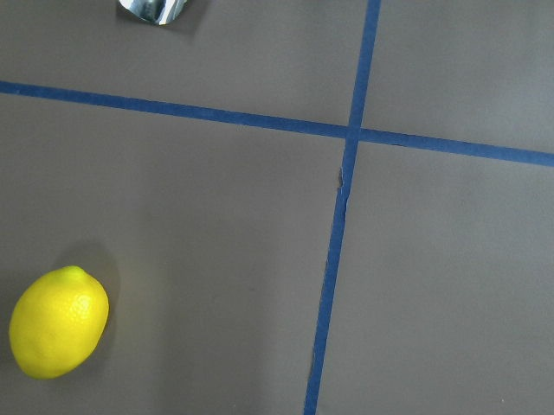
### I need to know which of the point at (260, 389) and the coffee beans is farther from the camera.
Not in this picture

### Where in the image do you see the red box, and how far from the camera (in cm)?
Not in the image

### depth from camera for the point at (405, 327)
(Unit: cm)
Around 32.6 cm

### For this image, determine the depth of the yellow lemon. (Unit: cm)
Around 28.7 cm

### At what distance from the camera does the point at (365, 166) appear? (Unit: cm)
Around 32.4 cm

